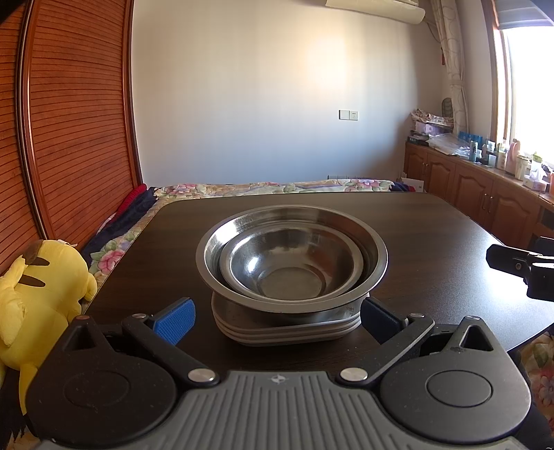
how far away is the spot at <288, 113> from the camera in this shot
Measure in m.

2.038

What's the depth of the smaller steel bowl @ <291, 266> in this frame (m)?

0.296

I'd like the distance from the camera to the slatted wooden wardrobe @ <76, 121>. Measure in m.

0.680

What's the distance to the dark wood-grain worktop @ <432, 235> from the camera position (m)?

0.406

